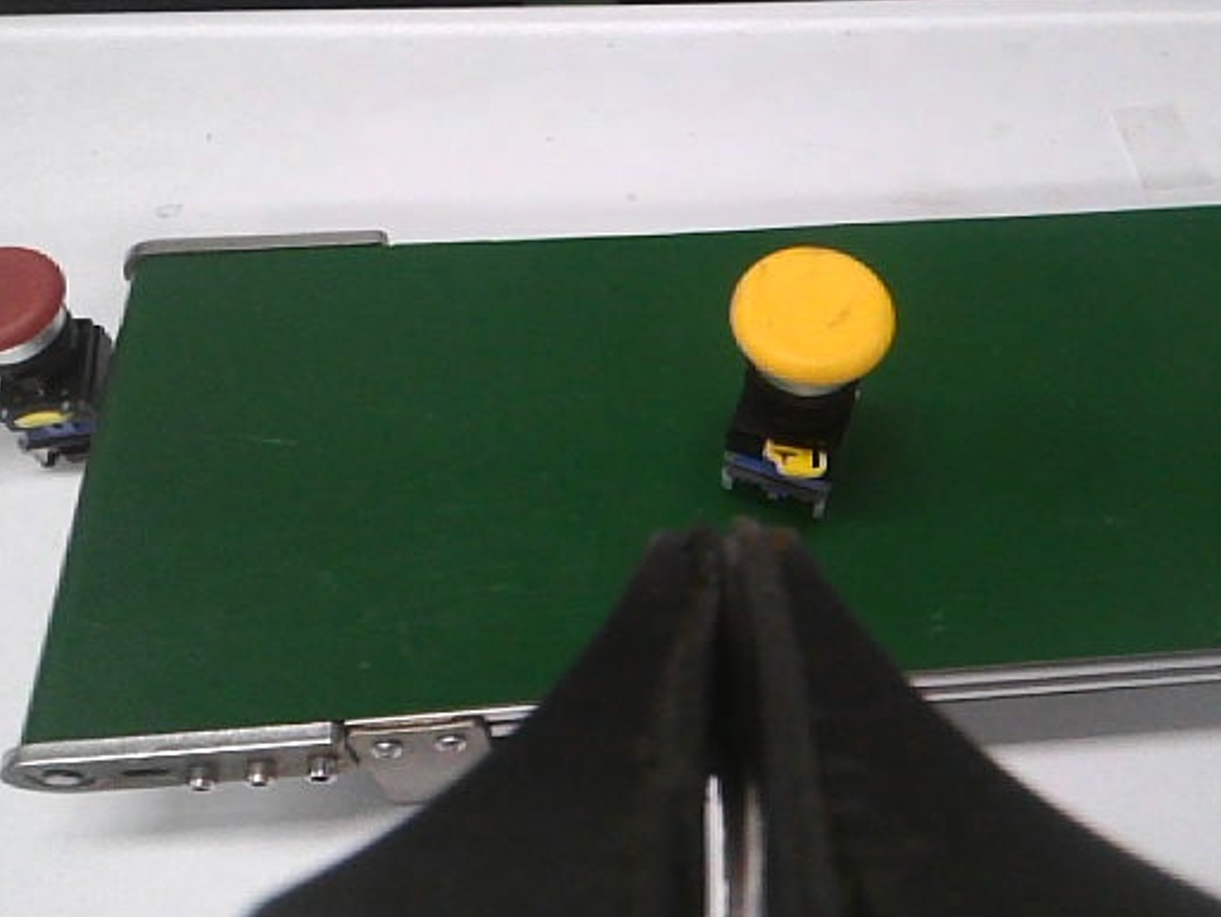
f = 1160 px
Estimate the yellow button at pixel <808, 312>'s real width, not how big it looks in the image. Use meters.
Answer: About 0.038 meters.
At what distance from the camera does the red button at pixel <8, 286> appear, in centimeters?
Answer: About 34.3 centimeters.
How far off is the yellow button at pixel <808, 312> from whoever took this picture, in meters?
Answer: About 0.267 meters.
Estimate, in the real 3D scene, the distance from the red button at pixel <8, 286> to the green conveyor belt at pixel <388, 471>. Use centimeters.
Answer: About 12.9 centimeters.
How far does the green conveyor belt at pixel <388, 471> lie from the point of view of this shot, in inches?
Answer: About 12.7 inches.
